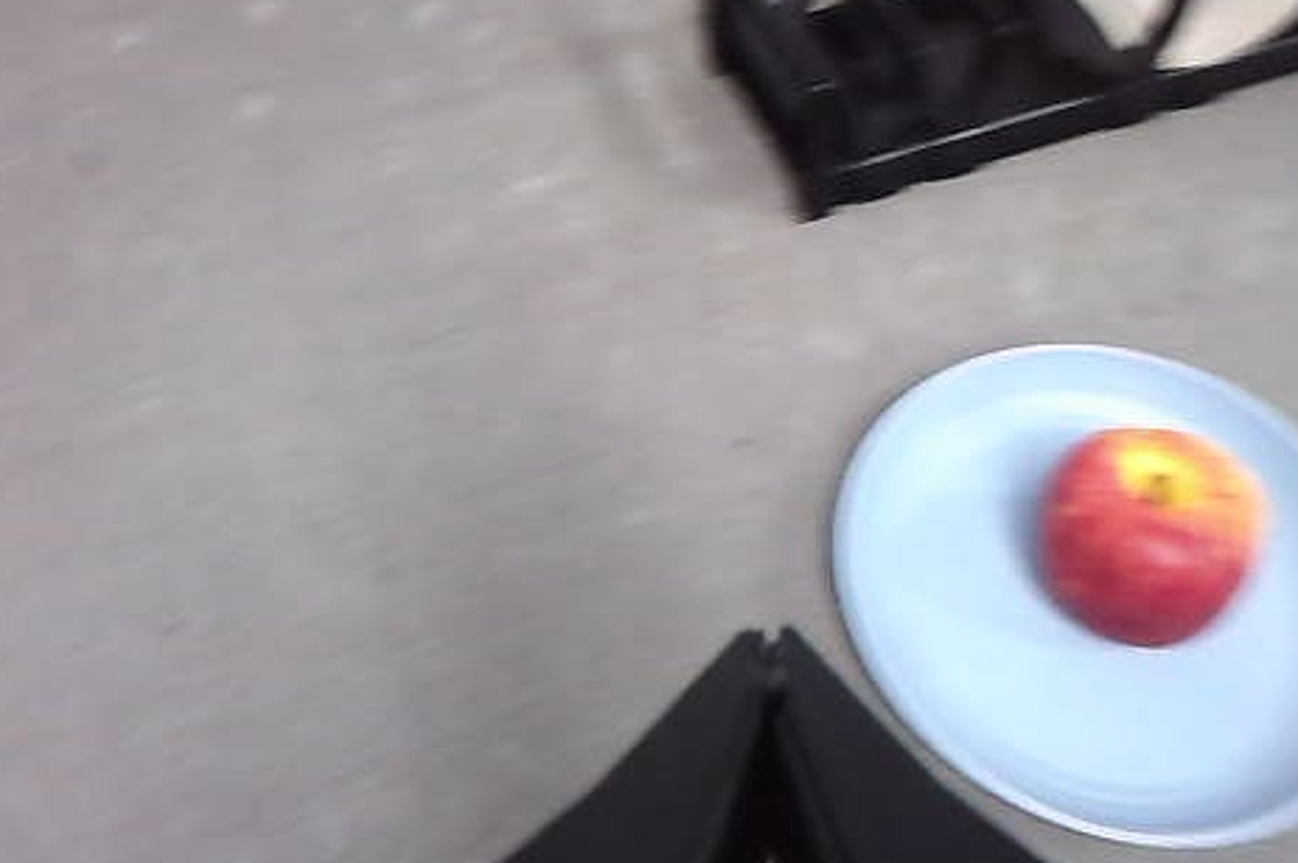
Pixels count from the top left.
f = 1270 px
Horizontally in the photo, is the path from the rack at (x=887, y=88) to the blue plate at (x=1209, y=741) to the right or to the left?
Right
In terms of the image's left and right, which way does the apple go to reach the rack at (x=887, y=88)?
Left
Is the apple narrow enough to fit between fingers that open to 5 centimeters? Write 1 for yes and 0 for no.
0
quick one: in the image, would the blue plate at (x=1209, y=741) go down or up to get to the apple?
Up
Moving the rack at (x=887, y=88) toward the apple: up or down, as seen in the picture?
Down
